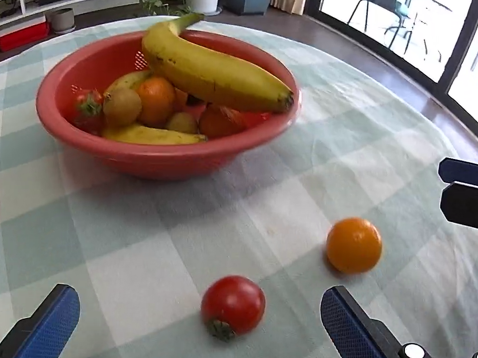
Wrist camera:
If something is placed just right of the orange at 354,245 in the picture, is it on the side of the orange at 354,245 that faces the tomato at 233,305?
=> no
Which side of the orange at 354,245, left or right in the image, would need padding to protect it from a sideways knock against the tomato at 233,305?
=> left
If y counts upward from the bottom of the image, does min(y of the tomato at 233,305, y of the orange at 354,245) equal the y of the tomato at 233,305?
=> yes
